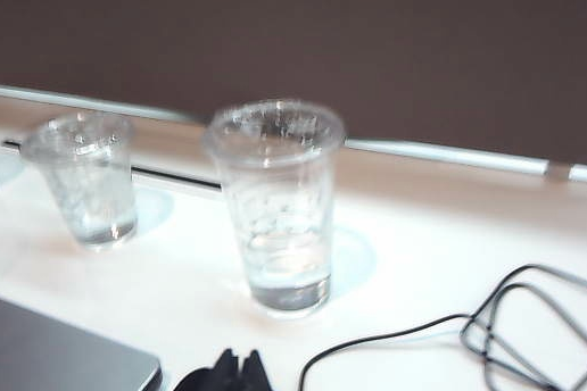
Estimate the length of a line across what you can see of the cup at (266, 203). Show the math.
Actual size ≈ 15.4 cm
Opposite edges: (257, 302), (277, 100)
Size in pixels = √((277 - 257)² + (302 - 100)²) = 203 px
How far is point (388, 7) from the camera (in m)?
0.521
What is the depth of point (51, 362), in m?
0.346
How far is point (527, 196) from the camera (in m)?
0.512
